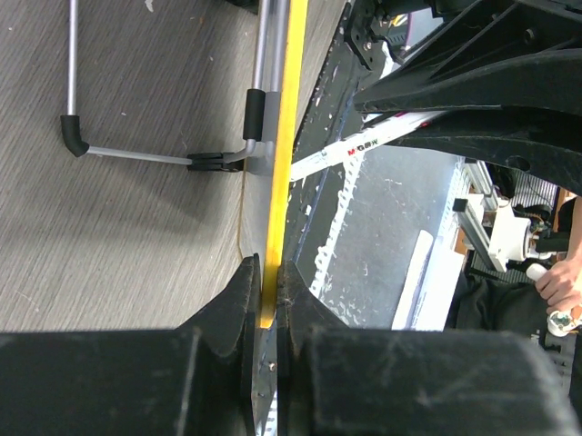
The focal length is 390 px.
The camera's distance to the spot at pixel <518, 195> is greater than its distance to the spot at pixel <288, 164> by 353.8 cm.
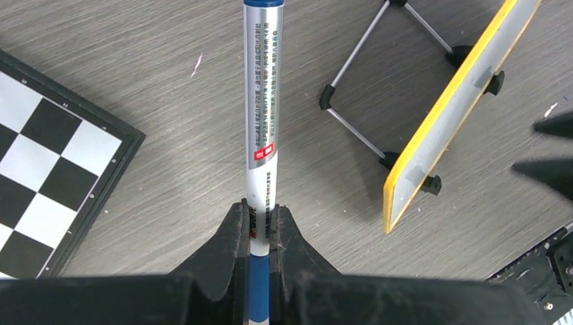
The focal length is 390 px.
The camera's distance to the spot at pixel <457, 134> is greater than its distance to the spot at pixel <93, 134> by 14.7 cm.
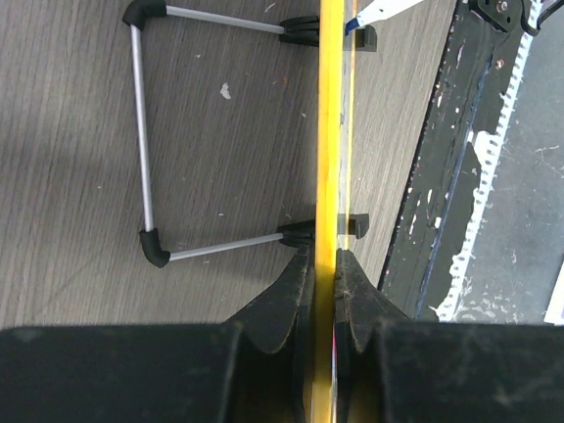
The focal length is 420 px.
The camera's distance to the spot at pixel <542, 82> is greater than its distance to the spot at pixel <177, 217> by 17.7 cm.
